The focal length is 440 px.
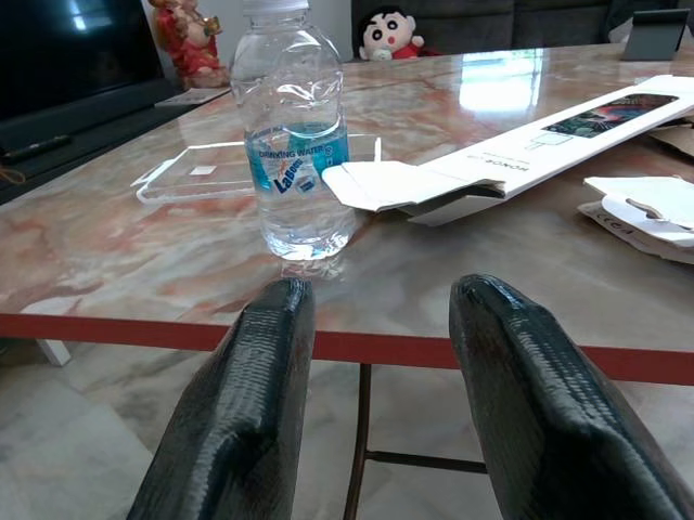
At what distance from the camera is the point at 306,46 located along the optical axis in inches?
8.63

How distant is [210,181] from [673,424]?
111.1cm

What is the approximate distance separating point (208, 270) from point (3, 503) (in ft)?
3.622

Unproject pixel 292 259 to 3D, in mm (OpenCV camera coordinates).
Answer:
(-36, -2, 268)

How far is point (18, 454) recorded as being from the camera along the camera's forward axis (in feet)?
3.570

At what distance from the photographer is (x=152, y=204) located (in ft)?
1.244

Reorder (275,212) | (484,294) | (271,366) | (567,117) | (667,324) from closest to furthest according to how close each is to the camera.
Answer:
(271,366) < (484,294) < (667,324) < (275,212) < (567,117)

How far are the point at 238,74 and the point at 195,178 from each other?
21.7 centimetres

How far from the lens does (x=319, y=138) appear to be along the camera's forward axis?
23.0 centimetres

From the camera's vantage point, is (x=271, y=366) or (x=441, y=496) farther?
(x=441, y=496)

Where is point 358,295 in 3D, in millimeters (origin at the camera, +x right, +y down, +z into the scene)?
(4, 17, 235)

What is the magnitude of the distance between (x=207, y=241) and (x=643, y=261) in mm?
266

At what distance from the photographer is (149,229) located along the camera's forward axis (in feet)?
1.107

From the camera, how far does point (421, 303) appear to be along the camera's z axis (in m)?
0.221

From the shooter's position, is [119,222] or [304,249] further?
[119,222]

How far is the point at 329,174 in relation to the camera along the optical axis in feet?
0.761

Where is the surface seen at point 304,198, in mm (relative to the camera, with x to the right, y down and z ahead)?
(-26, -36, 242)

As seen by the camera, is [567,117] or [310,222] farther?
[567,117]

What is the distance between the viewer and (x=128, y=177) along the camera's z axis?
1.494ft

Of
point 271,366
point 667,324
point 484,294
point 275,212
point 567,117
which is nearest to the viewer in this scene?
point 271,366

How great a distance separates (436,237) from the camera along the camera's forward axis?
0.272m

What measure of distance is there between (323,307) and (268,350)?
0.167 metres

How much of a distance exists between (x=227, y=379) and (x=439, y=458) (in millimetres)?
984
